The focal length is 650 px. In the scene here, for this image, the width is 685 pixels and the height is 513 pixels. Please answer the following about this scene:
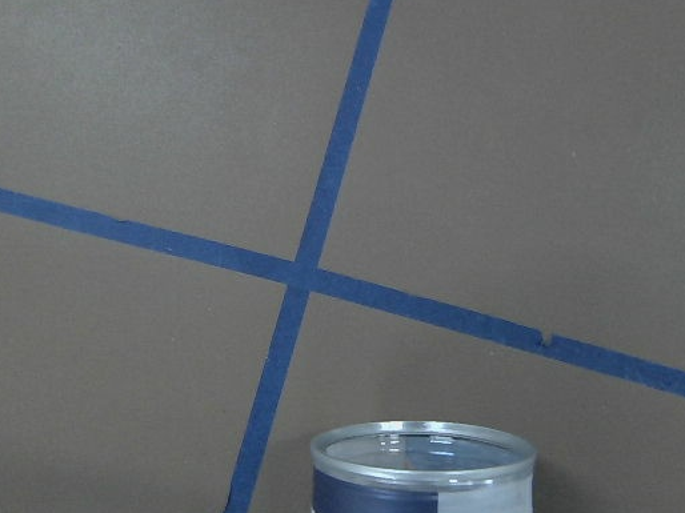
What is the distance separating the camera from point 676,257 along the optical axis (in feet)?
0.842

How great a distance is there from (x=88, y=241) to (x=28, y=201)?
35 mm

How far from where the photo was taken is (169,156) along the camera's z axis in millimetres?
303

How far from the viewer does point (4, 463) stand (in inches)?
11.84

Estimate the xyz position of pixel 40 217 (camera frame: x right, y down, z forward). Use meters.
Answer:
(-0.134, -0.018, 0.310)

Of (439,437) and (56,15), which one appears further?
(56,15)

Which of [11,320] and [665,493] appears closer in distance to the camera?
[665,493]

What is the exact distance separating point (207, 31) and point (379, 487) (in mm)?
217

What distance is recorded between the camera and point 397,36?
0.291 m

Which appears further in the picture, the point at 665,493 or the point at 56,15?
the point at 56,15

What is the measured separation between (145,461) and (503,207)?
18.6 cm

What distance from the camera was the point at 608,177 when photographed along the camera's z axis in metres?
0.266

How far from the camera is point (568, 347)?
261 mm

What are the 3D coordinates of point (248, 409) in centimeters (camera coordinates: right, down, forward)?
(-3.9, 6.5, 28.4)

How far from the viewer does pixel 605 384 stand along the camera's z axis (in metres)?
0.256

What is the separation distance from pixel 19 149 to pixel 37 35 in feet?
0.183

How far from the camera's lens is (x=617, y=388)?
10.03 inches

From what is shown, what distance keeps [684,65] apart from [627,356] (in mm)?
129

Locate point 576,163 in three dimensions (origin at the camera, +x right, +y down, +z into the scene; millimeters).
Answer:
(100, -40, 269)

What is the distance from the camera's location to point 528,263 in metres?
0.269

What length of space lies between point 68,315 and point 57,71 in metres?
0.113
